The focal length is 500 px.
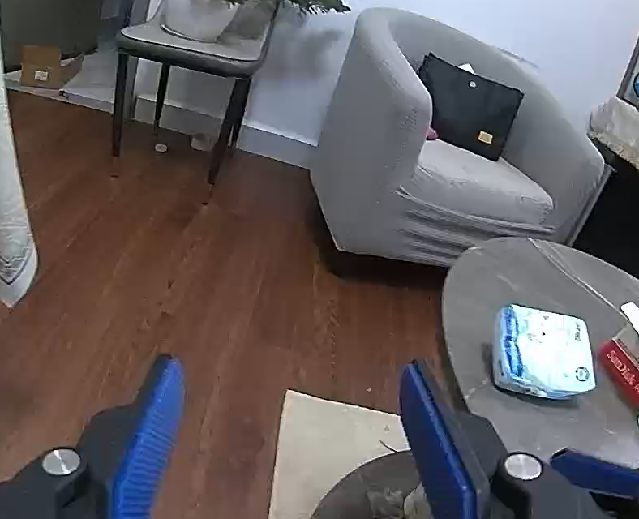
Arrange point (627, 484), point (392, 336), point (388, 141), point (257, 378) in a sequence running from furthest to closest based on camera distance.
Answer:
point (392, 336) > point (388, 141) > point (257, 378) > point (627, 484)

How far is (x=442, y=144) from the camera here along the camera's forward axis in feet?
4.464

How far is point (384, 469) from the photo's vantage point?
0.681m

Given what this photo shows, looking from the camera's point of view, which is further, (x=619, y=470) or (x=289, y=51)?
(x=289, y=51)

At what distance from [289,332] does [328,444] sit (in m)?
0.294

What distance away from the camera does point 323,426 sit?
2.918ft

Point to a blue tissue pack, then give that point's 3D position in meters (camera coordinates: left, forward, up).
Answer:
(545, 353), at (-0.151, 0.305, -0.063)

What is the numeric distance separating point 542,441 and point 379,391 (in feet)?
2.472

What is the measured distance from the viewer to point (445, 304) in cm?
36.3

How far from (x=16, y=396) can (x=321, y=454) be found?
21.21 inches

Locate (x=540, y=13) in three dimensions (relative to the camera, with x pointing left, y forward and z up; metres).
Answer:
(-0.796, 1.485, 0.856)

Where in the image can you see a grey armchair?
(423, 157)

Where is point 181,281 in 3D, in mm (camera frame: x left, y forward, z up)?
(313, 1103, -52)

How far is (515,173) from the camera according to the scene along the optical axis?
135.0 centimetres

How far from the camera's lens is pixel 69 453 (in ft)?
0.257

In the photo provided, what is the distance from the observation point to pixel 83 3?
2.139 m

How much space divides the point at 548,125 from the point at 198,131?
122.7 centimetres

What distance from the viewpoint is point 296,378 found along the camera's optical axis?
969 millimetres

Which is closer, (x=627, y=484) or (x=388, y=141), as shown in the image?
(x=627, y=484)

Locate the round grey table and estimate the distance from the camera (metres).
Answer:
(537,287), 0.437 metres
